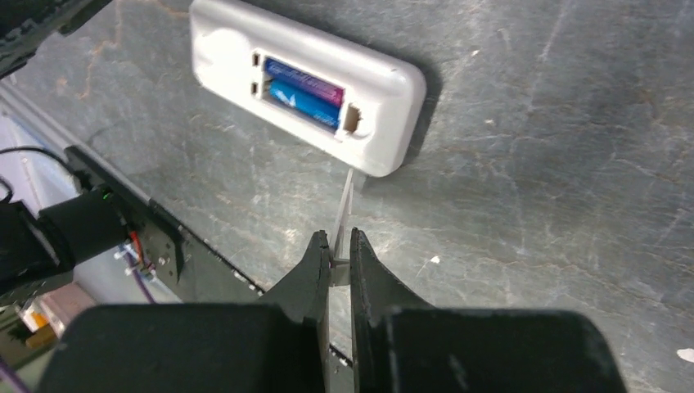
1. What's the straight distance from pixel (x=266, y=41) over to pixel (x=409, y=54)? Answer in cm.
about 6.4cm
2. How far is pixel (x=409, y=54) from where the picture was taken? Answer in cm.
about 14.2cm
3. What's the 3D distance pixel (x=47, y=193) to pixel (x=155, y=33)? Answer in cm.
about 47.2cm
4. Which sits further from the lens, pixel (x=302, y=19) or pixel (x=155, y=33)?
pixel (x=155, y=33)
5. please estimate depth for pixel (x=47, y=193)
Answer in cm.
about 54.5cm
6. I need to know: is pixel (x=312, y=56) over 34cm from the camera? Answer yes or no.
no
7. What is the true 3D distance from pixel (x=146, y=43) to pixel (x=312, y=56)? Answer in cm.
about 16.1cm
